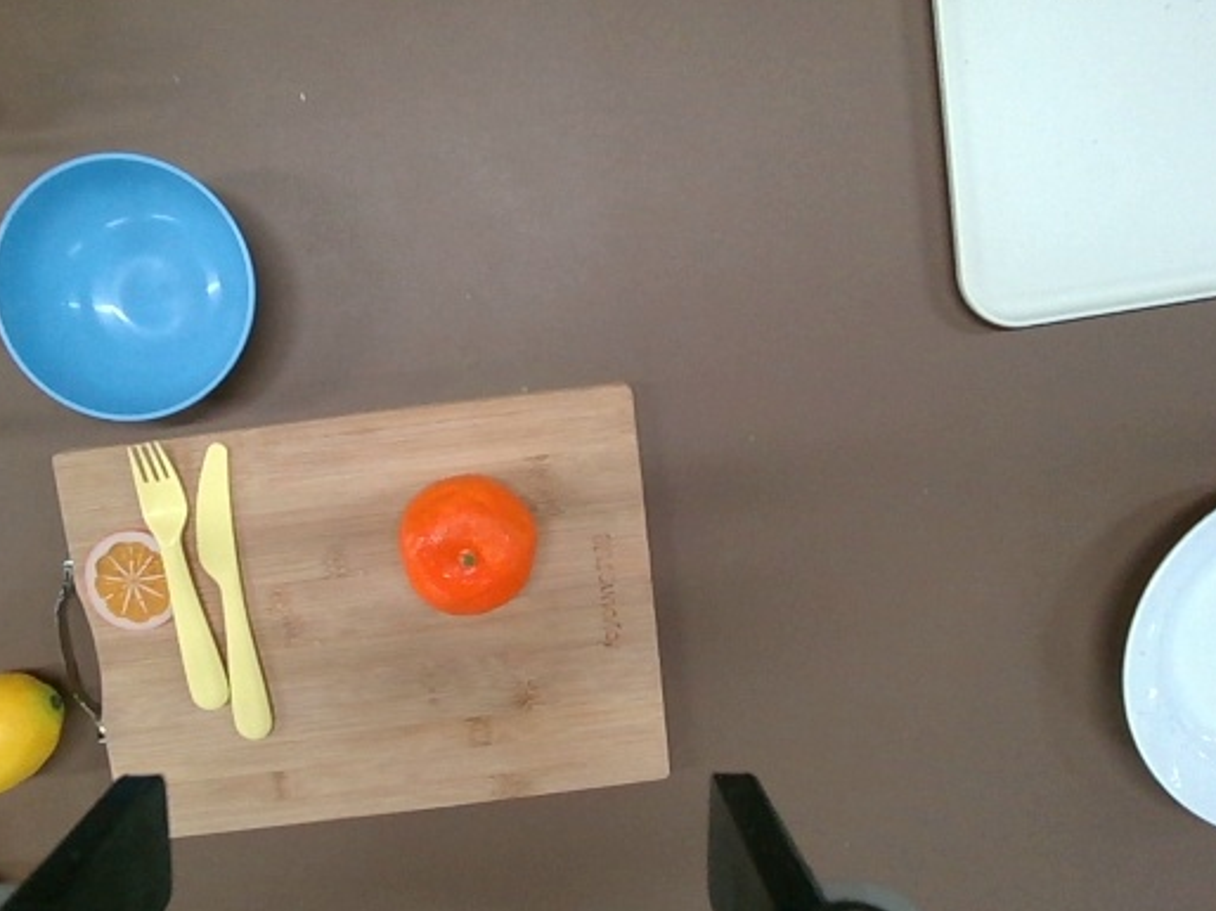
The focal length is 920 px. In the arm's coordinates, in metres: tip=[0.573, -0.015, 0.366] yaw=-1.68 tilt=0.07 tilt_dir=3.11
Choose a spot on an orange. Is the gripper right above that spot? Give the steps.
Orange: at (469, 533)
Where the gripper would land: (478, 457)
Offset right in the image ≈ -0.004 m
Offset up in the image ≈ -0.030 m
Image right, in the arm's axes = (cos(yaw), sin(yaw)) = (cos(-1.68), sin(-1.68)) = (-0.109, -0.994)
Image up, in the arm's axes = (-sin(yaw), cos(yaw)) = (0.994, -0.109)
Move = offset right × image right + offset up × image up = -0.004 × (-0.109, -0.994) + (-0.030) × (0.994, -0.109) = (-0.029, 0.007) m
New position = tip + move = (0.573, -0.015) + (-0.029, 0.007) = (0.544, -0.008) m
Length of the move = √((-0.029)² + 0.007²) = 0.030 m
Lined up (within 0.02 m)? 0.030 ≥ 0.02, so no
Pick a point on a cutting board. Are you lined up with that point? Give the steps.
Cutting board: at (410, 708)
Where the gripper would land: (478, 457)
Offset right in the image ≈ -0.043 m
Offset up in the image ≈ -0.149 m
Image right, in the arm's axes = (cos(yaw), sin(yaw)) = (cos(-1.68), sin(-1.68)) = (-0.109, -0.994)
Image up, in the arm's axes = (-sin(yaw), cos(yaw)) = (0.994, -0.109)
Move = offset right × image right + offset up × image up = -0.043 × (-0.109, -0.994) + (-0.149) × (0.994, -0.109) = (-0.143, 0.059) m
New position = tip + move = (0.573, -0.015) + (-0.143, 0.059) = (0.430, 0.044) m
Length of the move = √((-0.143)² + 0.059²) = 0.155 m
Lined up (within 0.02 m)? 0.155 ≥ 0.02, so no
